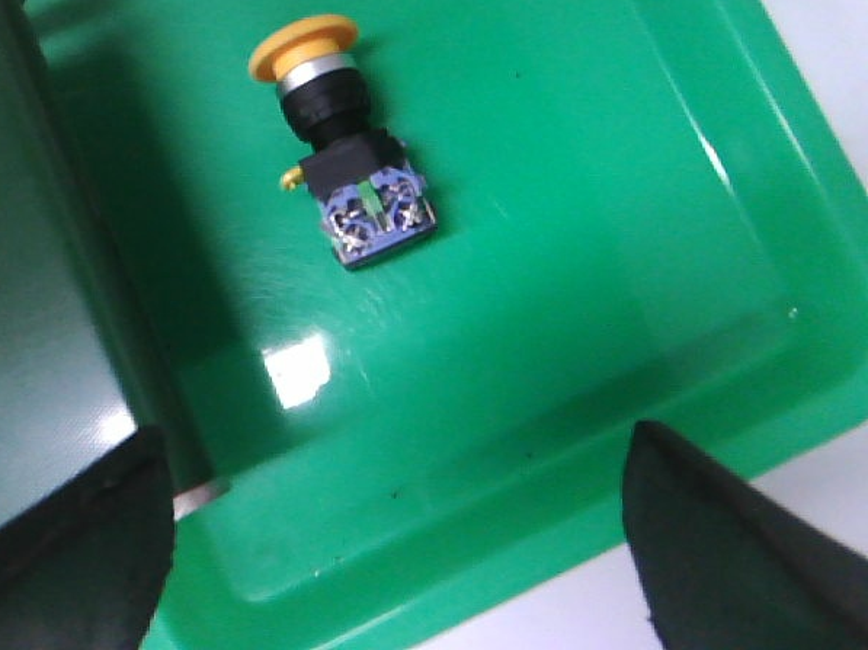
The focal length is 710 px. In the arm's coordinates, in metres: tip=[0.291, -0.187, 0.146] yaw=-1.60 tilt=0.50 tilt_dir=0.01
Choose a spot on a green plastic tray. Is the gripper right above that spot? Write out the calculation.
Green plastic tray: pixel (646, 253)
Going straight down, the gripper lands at: (422, 430)
Offset right in the picture ≈ 0.080 m
Offset up in the picture ≈ 0.059 m
Picture right, in the arm's axes = (cos(yaw), sin(yaw)) = (cos(-1.60), sin(-1.60)) = (-0.029, -1.000)
Picture up, in the arm's axes = (-sin(yaw), cos(yaw)) = (1.000, -0.029)
Move = offset right · picture right + offset up · picture up = 0.080 · (-0.029, -1.000) + 0.059 · (1.000, -0.029) = (0.057, -0.082) m
Goal = tip + move = (0.291, -0.187) + (0.057, -0.082) = (0.348, -0.269) m
Distance to move = √(0.057² + (-0.082)²) = 0.100 m
Lined up (within 0.02 m)? 0.100 ≥ 0.02, so no
